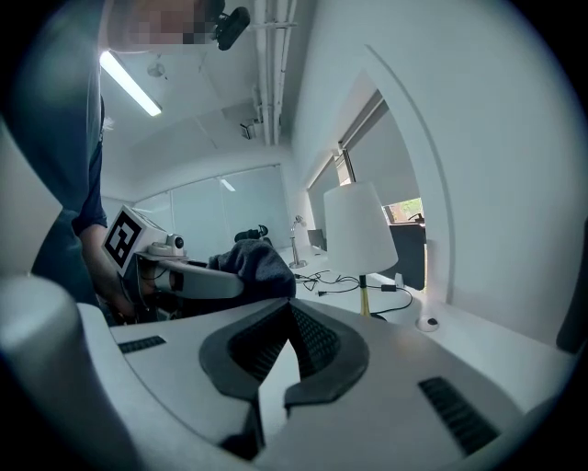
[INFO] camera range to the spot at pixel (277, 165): 2434 mm
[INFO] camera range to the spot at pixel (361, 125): 788 mm
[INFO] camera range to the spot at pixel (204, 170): 2270 mm
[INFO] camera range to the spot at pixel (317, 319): 75 mm
